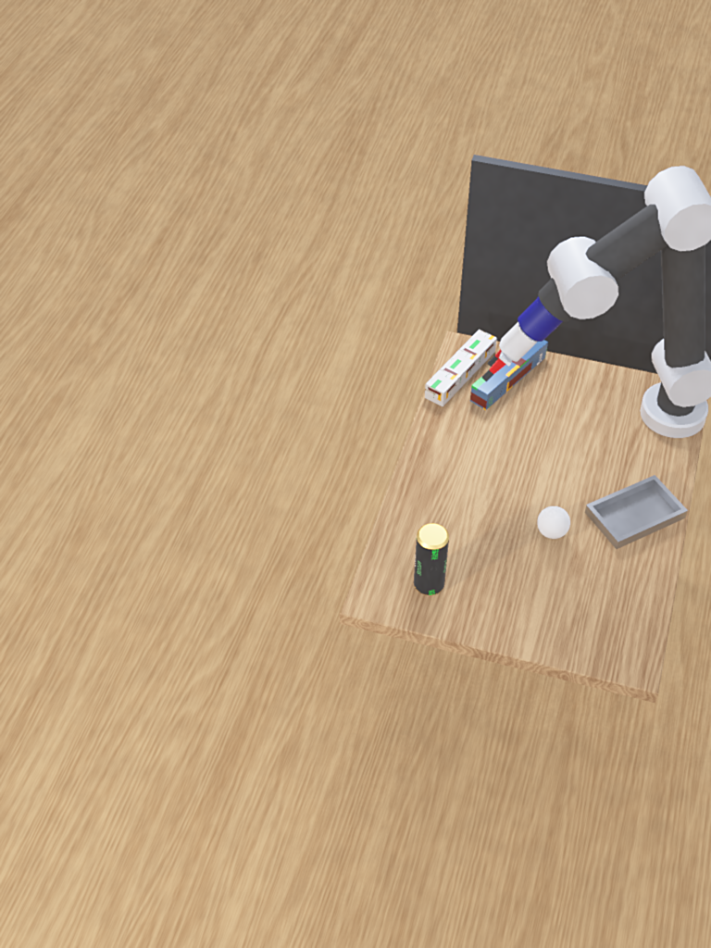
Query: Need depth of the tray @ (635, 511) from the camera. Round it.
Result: 233cm.
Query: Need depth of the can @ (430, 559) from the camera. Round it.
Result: 213cm.
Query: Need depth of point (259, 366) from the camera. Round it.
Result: 375cm.
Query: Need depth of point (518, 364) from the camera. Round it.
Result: 252cm.
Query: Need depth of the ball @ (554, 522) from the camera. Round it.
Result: 225cm.
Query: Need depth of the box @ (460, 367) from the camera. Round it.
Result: 252cm.
